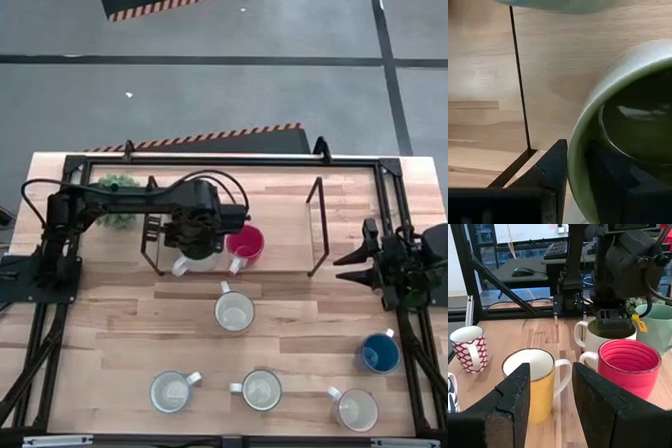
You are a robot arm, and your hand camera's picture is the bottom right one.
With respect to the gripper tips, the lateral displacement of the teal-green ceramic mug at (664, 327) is 25.1 cm to the right.
